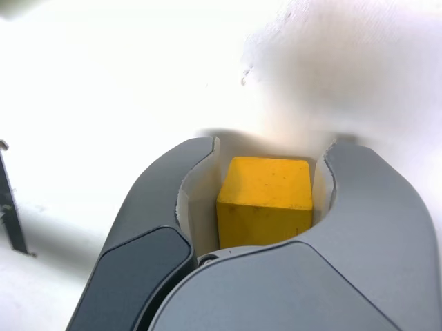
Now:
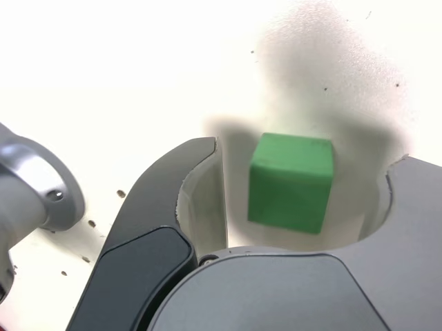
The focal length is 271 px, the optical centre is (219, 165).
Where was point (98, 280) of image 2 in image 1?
on the gripper
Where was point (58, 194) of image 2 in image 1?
out of view
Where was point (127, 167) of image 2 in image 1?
out of view
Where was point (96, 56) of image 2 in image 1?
out of view
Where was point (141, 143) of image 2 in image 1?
out of view
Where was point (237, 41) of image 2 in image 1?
out of view
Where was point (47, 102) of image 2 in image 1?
out of view
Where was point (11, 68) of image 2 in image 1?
out of view
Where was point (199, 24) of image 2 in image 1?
out of view
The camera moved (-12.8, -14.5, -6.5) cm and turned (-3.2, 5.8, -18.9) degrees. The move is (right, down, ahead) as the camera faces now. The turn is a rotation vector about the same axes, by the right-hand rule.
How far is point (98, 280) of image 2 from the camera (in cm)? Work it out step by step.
Same point in image 1: it moves with the camera, so can't triangulate
Estimated depth ~ 6.4 cm
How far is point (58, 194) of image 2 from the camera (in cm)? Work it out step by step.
Same point in image 1: out of view, so can't triangulate
Estimated depth ~ 24.4 cm
